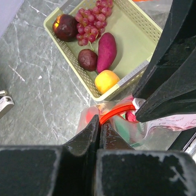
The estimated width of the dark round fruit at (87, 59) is 5 cm.
